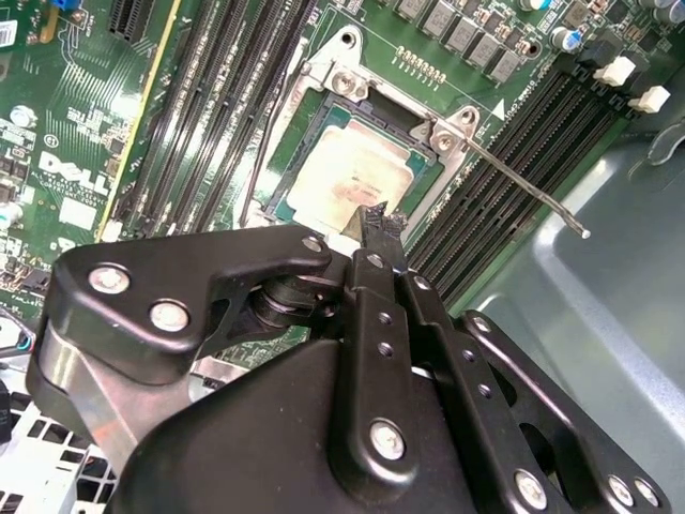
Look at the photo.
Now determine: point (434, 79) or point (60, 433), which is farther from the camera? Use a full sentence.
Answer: As for point (434, 79) and point (60, 433), the farther away is point (60, 433).
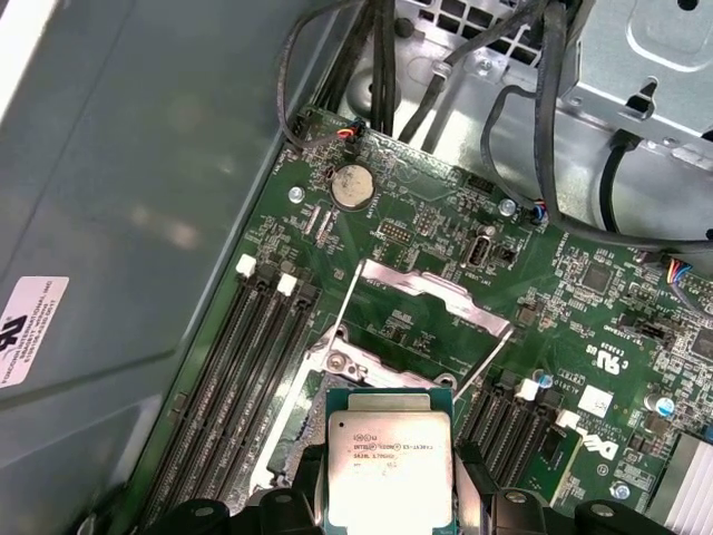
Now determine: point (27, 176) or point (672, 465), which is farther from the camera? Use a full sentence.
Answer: As for point (27, 176) and point (672, 465), the farther away is point (672, 465).
